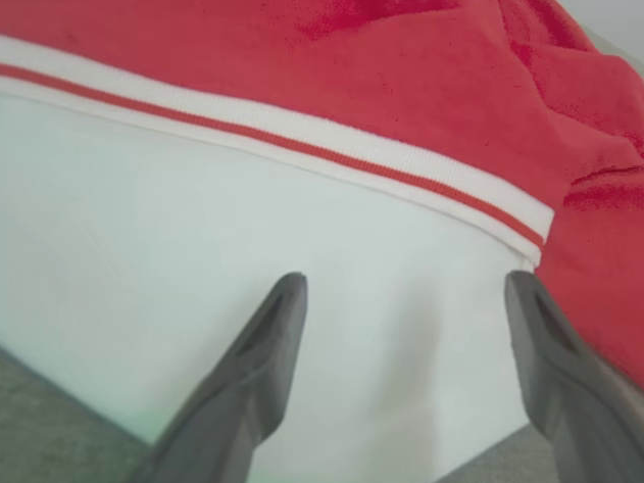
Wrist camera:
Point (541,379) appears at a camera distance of 8 centimeters.
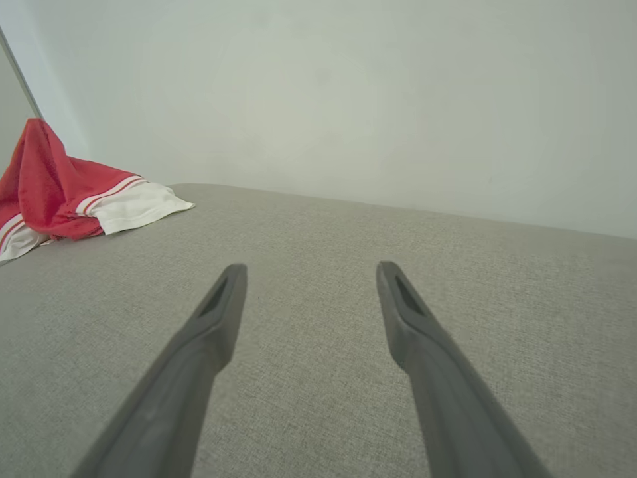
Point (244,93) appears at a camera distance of 65 centimeters.
